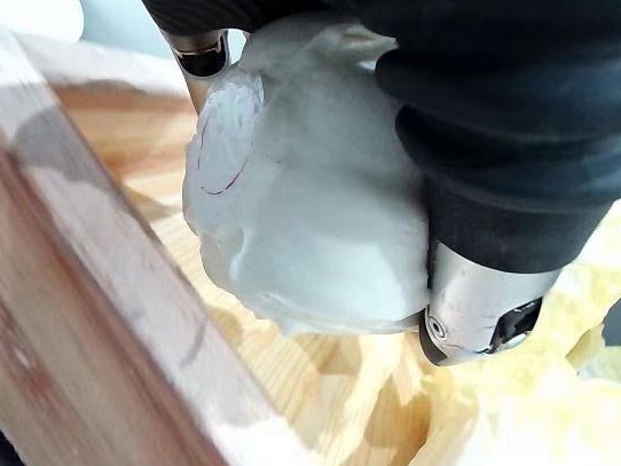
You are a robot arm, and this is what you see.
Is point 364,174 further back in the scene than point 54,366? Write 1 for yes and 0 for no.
0
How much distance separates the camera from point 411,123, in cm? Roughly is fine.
7 centimetres
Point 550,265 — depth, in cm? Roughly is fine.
7 centimetres
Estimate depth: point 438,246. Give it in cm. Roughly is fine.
7 centimetres
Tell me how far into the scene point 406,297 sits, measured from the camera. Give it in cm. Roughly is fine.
7 centimetres
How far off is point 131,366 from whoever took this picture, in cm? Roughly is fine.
8 centimetres
